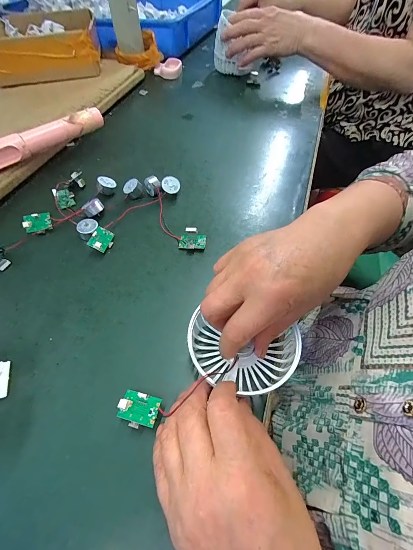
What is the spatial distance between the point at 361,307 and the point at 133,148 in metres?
0.399

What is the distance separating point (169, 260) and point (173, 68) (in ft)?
1.587

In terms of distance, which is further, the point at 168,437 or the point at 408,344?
the point at 408,344

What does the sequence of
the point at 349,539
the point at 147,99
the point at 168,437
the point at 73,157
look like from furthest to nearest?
the point at 147,99
the point at 73,157
the point at 349,539
the point at 168,437

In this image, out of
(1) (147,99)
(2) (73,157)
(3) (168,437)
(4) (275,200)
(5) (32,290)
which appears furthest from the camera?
(1) (147,99)

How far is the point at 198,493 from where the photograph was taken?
14.2 centimetres

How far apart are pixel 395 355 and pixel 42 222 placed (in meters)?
0.391

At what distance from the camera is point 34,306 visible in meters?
0.269

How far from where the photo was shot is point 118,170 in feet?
1.320

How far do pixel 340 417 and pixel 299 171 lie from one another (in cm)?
31.7

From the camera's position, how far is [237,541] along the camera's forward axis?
0.132m

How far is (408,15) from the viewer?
0.484 m

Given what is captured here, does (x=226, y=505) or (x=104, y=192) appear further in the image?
(x=104, y=192)

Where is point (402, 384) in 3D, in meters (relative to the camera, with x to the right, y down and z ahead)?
(0.155, 0.087, 0.214)

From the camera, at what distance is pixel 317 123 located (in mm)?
469

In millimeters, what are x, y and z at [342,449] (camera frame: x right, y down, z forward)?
(116, 149, 231)

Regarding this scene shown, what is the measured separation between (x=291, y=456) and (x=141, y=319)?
21.4 cm

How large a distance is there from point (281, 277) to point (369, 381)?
0.478ft

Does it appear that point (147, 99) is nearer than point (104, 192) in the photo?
No

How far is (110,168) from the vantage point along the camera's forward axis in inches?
15.89

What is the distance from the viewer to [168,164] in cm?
41.0

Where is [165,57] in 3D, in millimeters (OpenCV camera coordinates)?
(-90, -479, 595)

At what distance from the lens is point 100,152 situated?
1.374 feet
